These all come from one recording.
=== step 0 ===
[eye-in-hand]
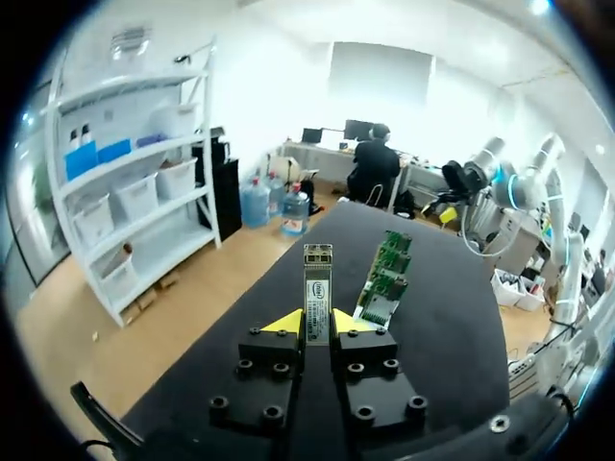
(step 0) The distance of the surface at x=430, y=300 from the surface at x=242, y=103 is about 8.0 feet.
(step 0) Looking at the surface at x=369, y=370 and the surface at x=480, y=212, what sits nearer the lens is the surface at x=369, y=370.
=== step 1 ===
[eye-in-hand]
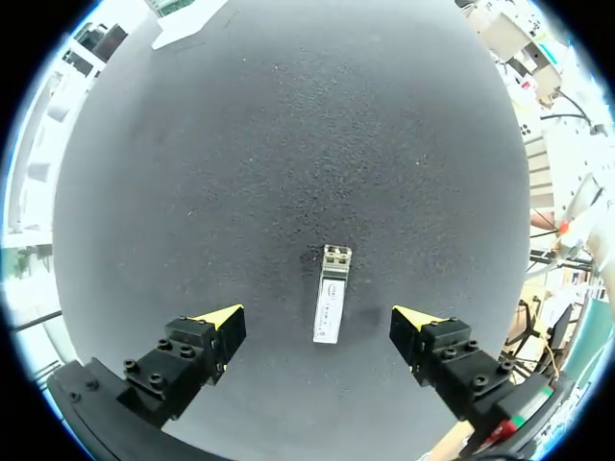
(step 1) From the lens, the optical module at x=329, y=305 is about 0.3 feet away.
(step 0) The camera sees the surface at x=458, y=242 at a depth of 2.4 feet.
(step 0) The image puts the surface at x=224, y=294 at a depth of 4.1 feet.
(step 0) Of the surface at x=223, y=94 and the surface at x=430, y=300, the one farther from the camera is the surface at x=223, y=94.
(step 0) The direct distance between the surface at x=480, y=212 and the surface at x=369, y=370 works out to 9.6 feet.
